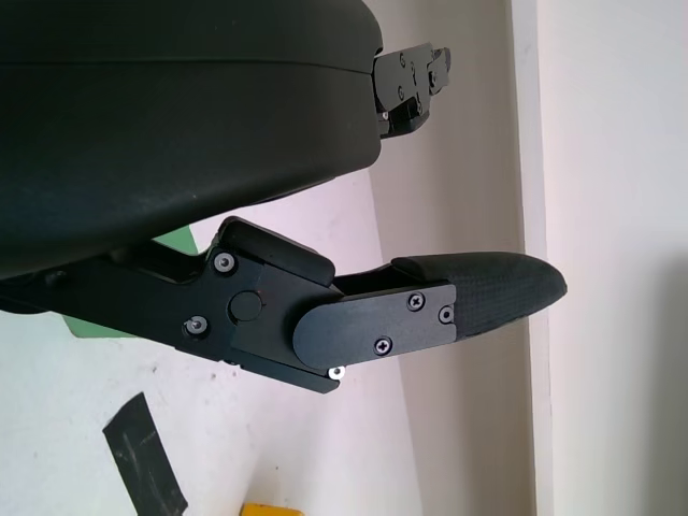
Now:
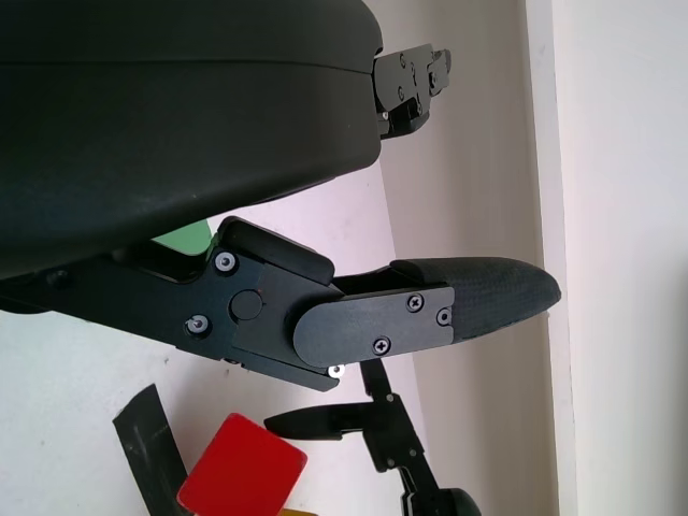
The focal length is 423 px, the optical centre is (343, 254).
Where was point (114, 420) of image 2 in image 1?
[104, 430]
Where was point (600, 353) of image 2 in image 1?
[577, 352]
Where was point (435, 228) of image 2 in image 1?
[421, 229]
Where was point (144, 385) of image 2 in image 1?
[133, 394]
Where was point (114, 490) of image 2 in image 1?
[104, 496]
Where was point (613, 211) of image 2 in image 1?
[592, 216]
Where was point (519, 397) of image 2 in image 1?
[500, 393]
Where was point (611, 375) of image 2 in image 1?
[587, 373]
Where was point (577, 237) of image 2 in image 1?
[558, 240]
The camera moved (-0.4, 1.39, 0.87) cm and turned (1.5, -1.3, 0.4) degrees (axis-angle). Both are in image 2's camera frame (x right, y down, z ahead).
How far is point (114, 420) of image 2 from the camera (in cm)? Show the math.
Same point in image 1: (104, 430)
Lens distortion: small
Without the rotation = (104, 430) rotated by (-1.5, 1.3, -0.4) degrees = (115, 442)
Parallax in y = 442 - 420 = 22 px
Pixels from centre = 442 - 254 = 188 px
Depth = (focal length * move down - pixels from centre * move ahead) / parallax = (423 * 1.39 - 188 * 0.87) / 22 = (587.97 - 163.56) / 22 = 424.41 / 22 = 19.3 cm
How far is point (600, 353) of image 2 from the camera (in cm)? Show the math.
Same point in image 1: (577, 352)
Lens distortion: small
Without the rotation = (577, 352) rotated by (-1.5, 1.3, -0.4) degrees = (592, 363)
Parallax in y = 363 - 353 = 10 px
Pixels from centre = 363 - 254 = 109 px
Depth = (focal length * move down - pixels from centre * move ahead) / parallax = (423 * 1.39 - 109 * 0.87) / 10 = (587.97 - 94.83) / 10 = 493.14 / 10 = 49.3 cm
